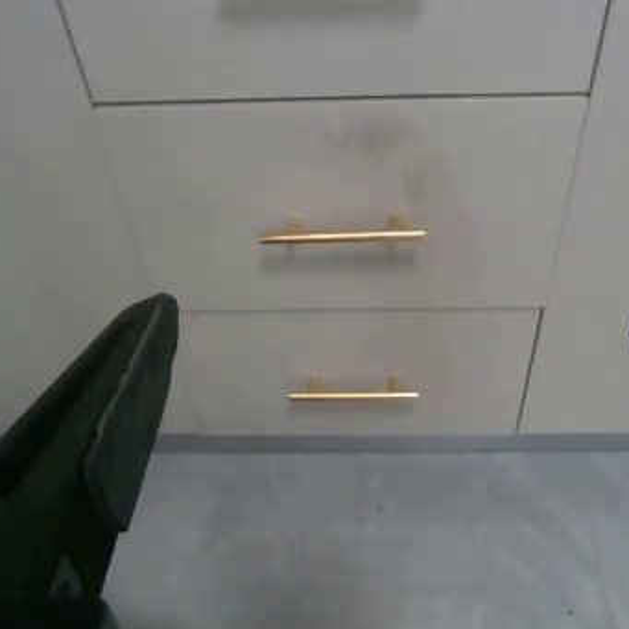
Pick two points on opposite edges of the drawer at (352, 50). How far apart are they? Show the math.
Actual size ~ 37.3 cm
Edges: (78, 50), (594, 50)
Size in pixels = 594 - 78 = 516 px
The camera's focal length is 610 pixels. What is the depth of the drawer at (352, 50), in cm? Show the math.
Depth = focal length * actual size / size in pixels = 610 * 37.3 / 516 = 44.1 cm
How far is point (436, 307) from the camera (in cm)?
59.8
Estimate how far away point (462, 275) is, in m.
0.57
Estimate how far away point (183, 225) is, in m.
0.54
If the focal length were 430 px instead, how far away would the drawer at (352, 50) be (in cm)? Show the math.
Depth = focal length * actual size / size in pixels = 430 * 37.3 / 516 = 31.1 cm
